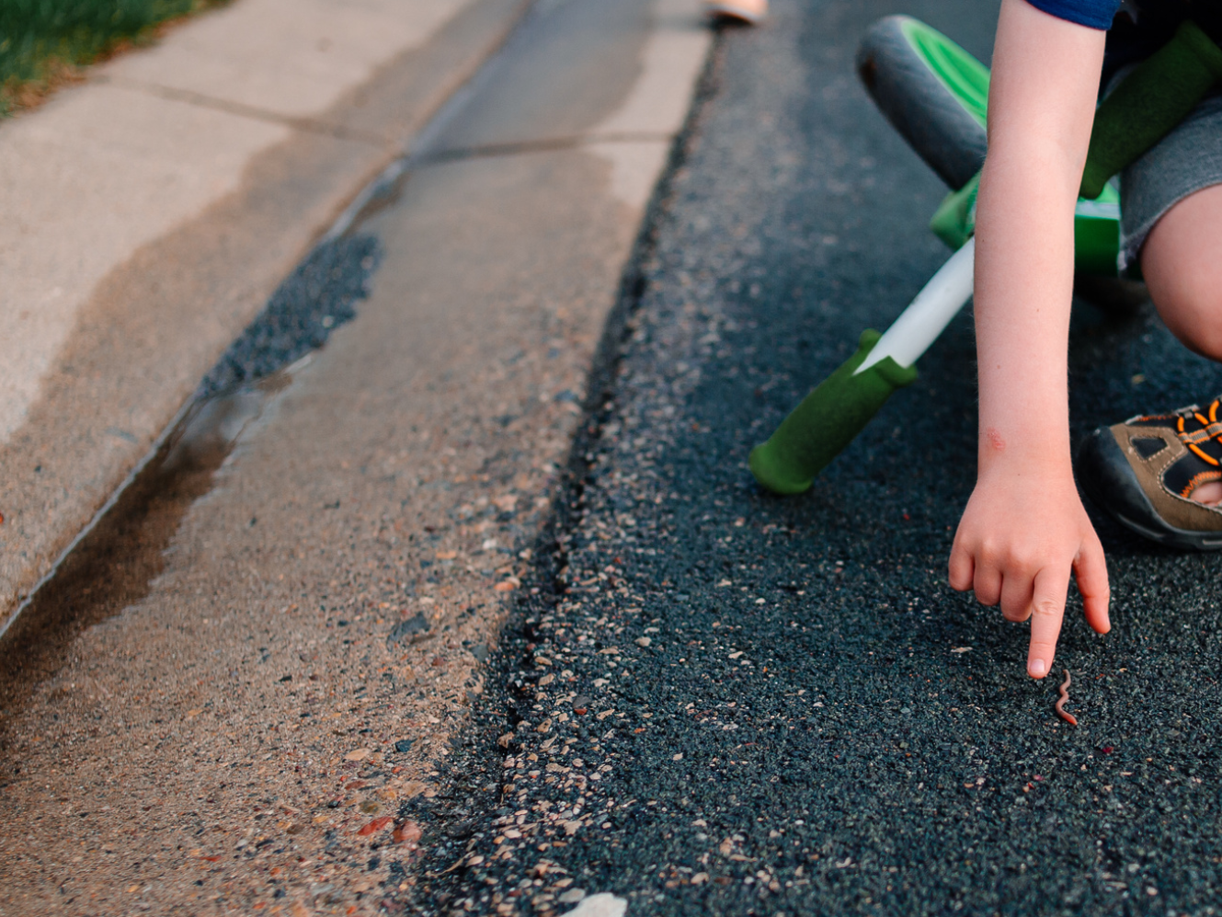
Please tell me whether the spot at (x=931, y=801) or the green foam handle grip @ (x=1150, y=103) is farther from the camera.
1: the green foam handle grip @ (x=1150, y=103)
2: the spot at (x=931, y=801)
1
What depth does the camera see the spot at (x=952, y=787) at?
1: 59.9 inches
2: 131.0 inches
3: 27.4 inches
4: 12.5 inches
3
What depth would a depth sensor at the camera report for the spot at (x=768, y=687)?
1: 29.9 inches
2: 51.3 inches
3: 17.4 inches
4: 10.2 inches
1
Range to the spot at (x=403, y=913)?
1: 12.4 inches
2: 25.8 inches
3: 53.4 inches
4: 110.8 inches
2
